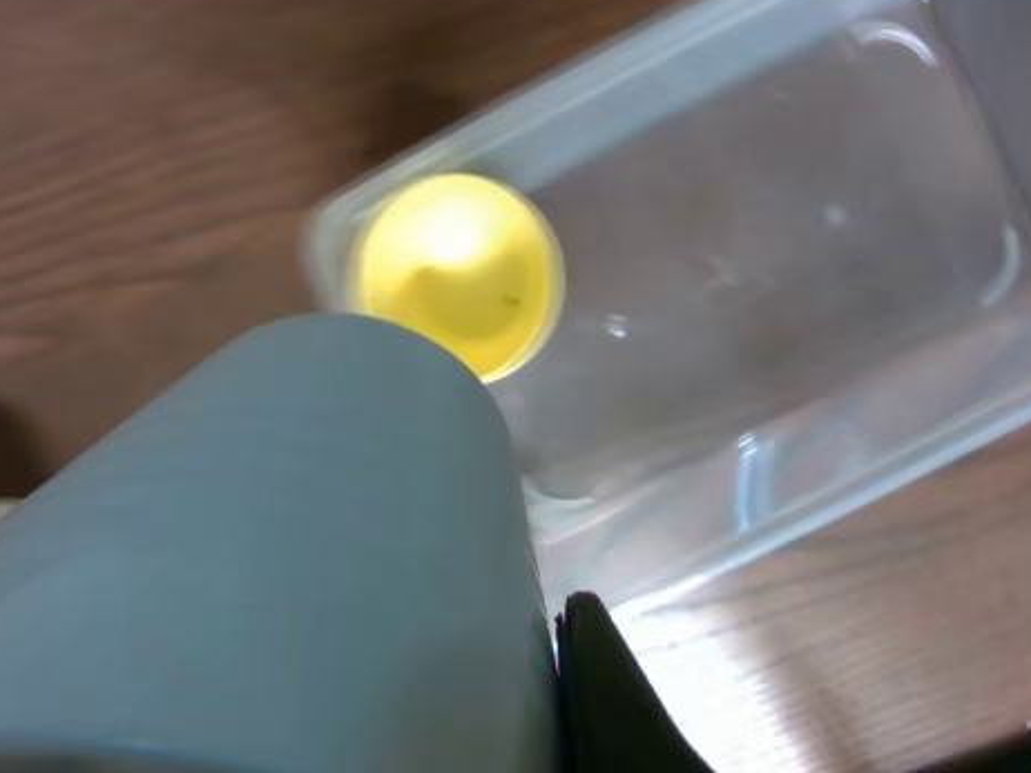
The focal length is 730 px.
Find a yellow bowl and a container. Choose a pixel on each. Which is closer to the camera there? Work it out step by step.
Yellow bowl: at (458, 273), depth ≈ 27.6 cm
Container: at (873, 177), depth ≈ 35.2 cm
Comparison: 27.6 < 35.2
Closer to the camera: yellow bowl
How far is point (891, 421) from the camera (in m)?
0.36
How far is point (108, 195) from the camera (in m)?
0.35
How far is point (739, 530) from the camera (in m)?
0.36
